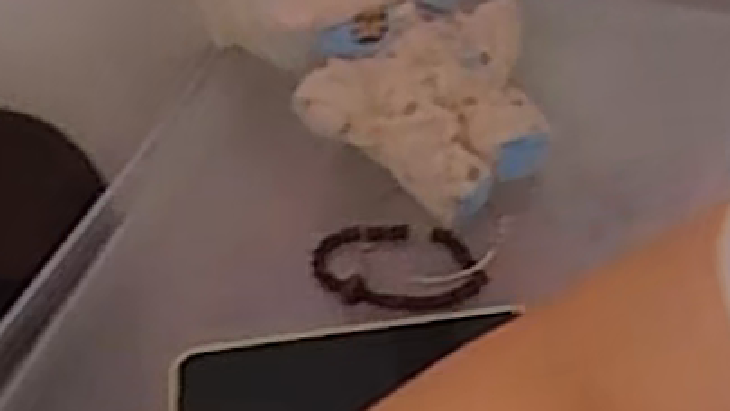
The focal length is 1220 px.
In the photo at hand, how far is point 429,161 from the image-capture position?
59.2 cm

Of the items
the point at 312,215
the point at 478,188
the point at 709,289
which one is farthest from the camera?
the point at 312,215

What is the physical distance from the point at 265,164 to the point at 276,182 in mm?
13

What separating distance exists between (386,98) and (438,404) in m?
0.25

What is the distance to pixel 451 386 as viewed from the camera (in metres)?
0.38

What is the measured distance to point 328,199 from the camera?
2.388ft

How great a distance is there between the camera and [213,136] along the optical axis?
0.67 meters

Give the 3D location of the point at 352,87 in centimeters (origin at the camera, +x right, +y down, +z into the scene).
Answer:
(-0.6, -5.8, 59.8)

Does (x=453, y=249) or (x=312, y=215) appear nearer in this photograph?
(x=453, y=249)

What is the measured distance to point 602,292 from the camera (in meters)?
0.37

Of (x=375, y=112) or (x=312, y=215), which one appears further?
(x=312, y=215)

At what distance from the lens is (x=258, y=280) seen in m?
0.68

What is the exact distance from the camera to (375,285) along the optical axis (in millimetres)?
580

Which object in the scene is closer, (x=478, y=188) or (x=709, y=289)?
(x=709, y=289)

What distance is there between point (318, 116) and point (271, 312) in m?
0.14

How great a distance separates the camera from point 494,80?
0.62 meters

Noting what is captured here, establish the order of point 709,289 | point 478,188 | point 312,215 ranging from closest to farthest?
point 709,289 < point 478,188 < point 312,215

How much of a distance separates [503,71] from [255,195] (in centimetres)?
15.8

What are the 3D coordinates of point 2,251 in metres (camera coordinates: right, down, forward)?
(-0.166, 0.021, 0.577)

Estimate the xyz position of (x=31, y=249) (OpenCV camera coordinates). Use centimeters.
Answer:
(-15.5, 2.1, 58.4)

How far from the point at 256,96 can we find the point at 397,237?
0.463 feet

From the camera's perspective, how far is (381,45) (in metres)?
0.61

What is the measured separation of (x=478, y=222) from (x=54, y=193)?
202 millimetres
